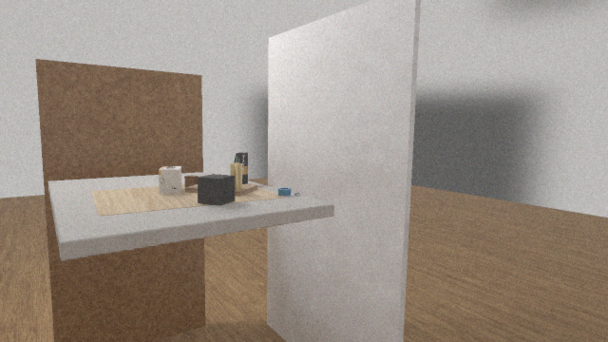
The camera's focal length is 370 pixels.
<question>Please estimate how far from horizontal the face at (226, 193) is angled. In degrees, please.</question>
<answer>90</answer>
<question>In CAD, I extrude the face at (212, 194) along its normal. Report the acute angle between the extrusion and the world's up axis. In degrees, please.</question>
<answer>90</answer>
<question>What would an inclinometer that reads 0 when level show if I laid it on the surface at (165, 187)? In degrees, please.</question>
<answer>90</answer>
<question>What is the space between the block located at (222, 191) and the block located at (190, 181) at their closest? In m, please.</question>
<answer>0.18</answer>
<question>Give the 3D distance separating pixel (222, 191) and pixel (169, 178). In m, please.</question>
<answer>0.21</answer>
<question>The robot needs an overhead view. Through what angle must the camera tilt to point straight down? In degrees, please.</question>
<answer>83</answer>
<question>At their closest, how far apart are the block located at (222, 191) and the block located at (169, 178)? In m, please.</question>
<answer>0.12</answer>
